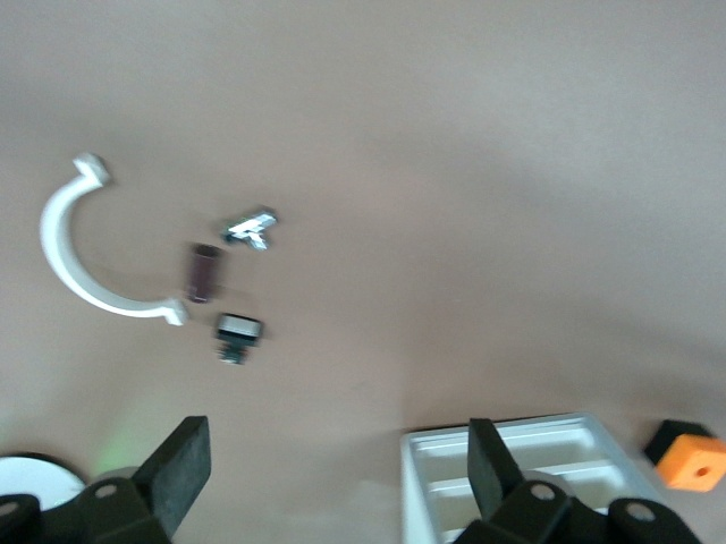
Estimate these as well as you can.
Between the surface at column 83, row 202 and the surface at column 639, row 516, the one that comes first in depth is the surface at column 639, row 516.
From where the picture was taken, the surface at column 93, row 405 is about 57.1 cm away.
The estimated depth of the surface at column 492, row 107 from the camera is 45.0 cm.
The straight-line distance between the surface at column 93, row 405 and the surface at column 83, row 202 is 27.9 cm.
